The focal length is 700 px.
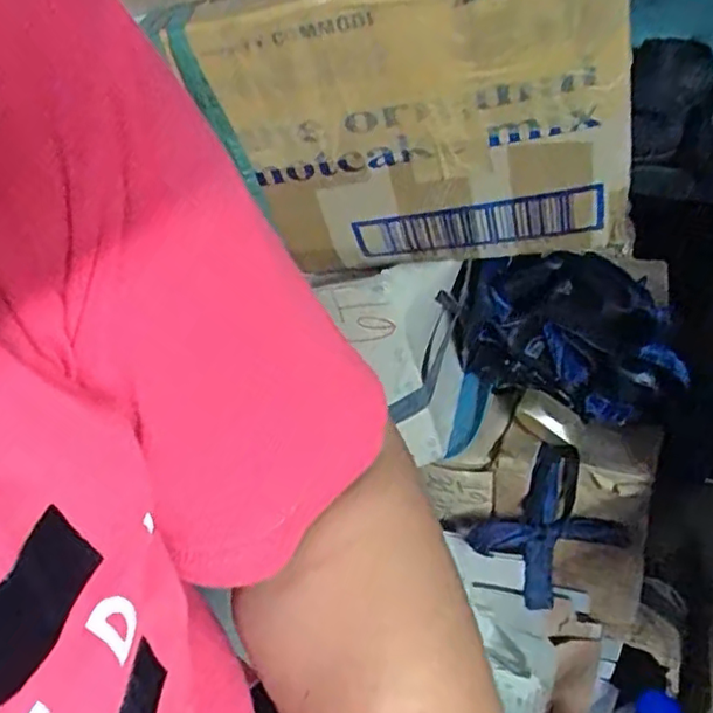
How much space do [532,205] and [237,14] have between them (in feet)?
0.682

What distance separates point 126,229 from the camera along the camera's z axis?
6.67 inches

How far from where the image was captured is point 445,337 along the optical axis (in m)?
0.579

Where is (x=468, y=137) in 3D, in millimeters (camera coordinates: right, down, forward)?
(66, -130, 413)

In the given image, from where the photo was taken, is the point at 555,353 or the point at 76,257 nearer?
the point at 76,257

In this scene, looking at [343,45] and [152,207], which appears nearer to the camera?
[152,207]

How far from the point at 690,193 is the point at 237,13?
57.6 cm

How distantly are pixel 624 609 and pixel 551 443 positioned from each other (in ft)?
0.524

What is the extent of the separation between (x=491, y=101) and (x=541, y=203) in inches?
3.05

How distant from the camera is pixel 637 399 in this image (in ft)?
1.753

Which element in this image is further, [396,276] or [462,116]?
[396,276]

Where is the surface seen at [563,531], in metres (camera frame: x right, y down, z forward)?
(0.151, 0.127, 0.526)

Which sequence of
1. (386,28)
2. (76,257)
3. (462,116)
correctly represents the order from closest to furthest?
(76,257) < (386,28) < (462,116)

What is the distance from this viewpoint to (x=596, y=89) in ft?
1.237

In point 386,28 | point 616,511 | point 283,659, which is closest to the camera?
point 283,659

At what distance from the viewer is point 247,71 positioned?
0.393 meters

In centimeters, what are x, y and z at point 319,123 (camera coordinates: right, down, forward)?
(-2.2, -13.8, 40.9)

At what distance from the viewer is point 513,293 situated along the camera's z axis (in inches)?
21.52

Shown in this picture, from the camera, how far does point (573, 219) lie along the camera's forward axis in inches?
17.69

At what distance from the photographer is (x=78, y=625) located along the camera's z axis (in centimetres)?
14.7

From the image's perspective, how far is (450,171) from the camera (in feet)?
1.405

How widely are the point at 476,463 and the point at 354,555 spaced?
30.0cm

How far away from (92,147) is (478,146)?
300 mm
